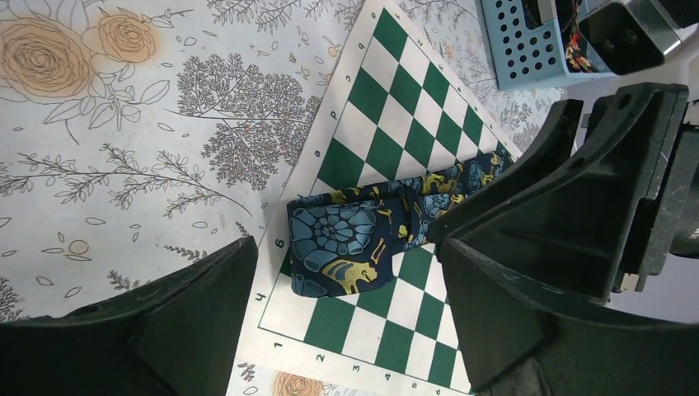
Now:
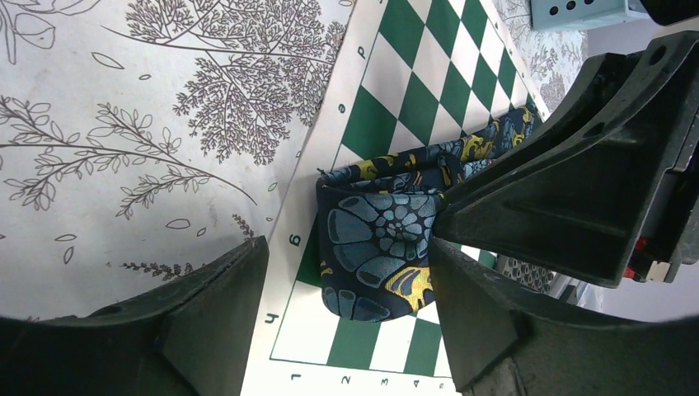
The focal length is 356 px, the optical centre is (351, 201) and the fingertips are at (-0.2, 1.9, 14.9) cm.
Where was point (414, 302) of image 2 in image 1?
[347, 287]
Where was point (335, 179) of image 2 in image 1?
[308, 202]
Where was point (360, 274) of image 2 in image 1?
[306, 262]
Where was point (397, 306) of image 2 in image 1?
[333, 287]
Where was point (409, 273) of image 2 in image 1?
[342, 264]
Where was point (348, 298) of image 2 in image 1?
[299, 279]
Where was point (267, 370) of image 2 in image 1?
[256, 336]
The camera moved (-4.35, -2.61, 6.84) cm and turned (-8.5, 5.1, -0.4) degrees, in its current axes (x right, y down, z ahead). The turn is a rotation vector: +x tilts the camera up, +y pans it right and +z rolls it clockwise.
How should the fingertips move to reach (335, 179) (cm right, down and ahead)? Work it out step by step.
In image 1: (308, 202)
Lens distortion: small
With the camera's turn undone = (308, 202) rotated by (8.5, -5.1, 0.4) degrees = (275, 148)
Disparity in x = 275 − 335 = -60 px
Pixels from centre = 275 − 351 = -76 px
Depth = (focal length × move right − pixels from centre × move ahead) / disparity = (356 × (-4.35) − (-76) × 6.84) / (-60) = (-1548.6 − (-519.84)) / (-60) = -1028.76 / (-60) = 17.1 cm
Right of the camera = (x − centre x) × depth / focal length = (335 − 351) × 17.1 / 356 = -0.8 cm
Down from the camera = (y − centre y) × depth / focal length = (179 − 201) × 17.1 / 356 = -1.1 cm
From the fingertips = (right, down, depth) − fingertips = (-0.8, -1.1, 17.1) − (-0.2, 1.9, 14.9) = (-0.6, -3.0, 2.2) cm
Would closing now pinch that exact spot? no
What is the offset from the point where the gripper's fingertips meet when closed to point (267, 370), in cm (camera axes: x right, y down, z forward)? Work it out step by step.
In image 1: (256, 336)
Lens distortion: small
With the camera's turn undone = (256, 336) rotated by (8.5, -5.1, 0.4) degrees = (225, 280)
Disparity in y = 280 − 370 = -90 px
Pixels from centre = 280 − 201 = 79 px
Depth = (focal length × move down − pixels from centre × move ahead) / disparity = (356 × (-2.61) − 79 × 6.84) / (-90) = (-929.16 − 540.36) / (-90) = -1469.52 / (-90) = 16.3 cm
Right of the camera = (x − centre x) × depth / focal length = (267 − 351) × 16.3 / 356 = -3.8 cm
Down from the camera = (y − centre y) × depth / focal length = (370 − 201) × 16.3 / 356 = 7.7 cm
From the fingertips = (right, down, depth) − fingertips = (-3.8, 7.7, 16.3) − (-0.2, 1.9, 14.9) = (-3.6, 5.8, 1.4) cm
Would closing now pinch that exact spot? no
